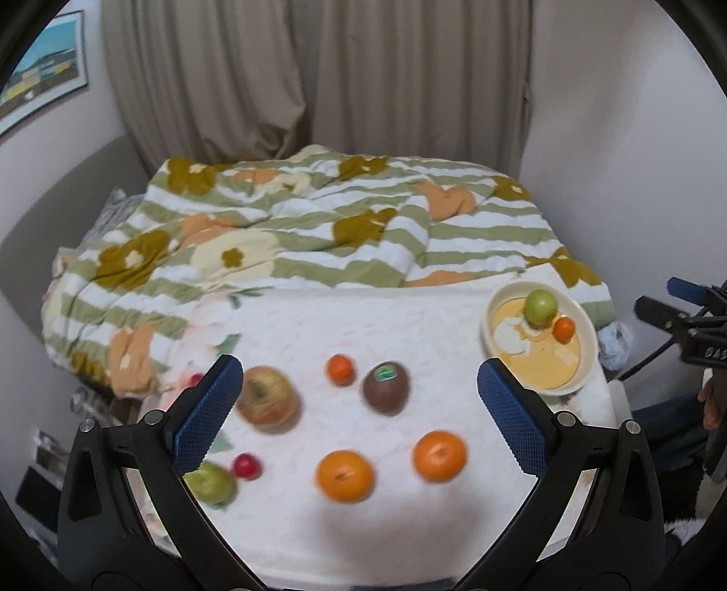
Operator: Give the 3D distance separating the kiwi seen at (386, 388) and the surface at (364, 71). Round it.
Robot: The surface at (364, 71) lies at a distance from the kiwi seen at (386, 388) of about 133 centimetres.
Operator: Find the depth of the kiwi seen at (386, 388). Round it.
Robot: The distance from the camera to the kiwi seen at (386, 388) is 29 centimetres.
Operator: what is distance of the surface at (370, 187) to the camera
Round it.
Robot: The image puts the surface at (370, 187) at a depth of 103 centimetres.
